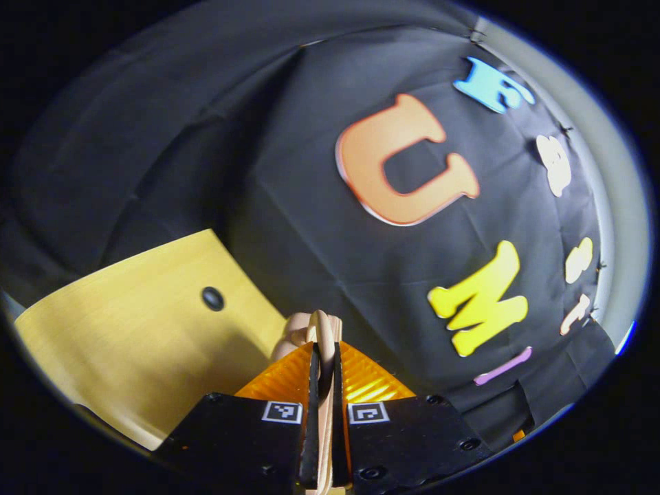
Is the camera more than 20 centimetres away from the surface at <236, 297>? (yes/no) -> Yes.
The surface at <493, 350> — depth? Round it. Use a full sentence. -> From where the picture was taken, the surface at <493, 350> is about 51 centimetres away.
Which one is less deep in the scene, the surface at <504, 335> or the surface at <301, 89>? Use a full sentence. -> In the depth comparison of the surface at <504, 335> and the surface at <301, 89>, the closer one is the surface at <301, 89>.
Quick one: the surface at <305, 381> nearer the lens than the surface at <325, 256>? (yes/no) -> Yes.
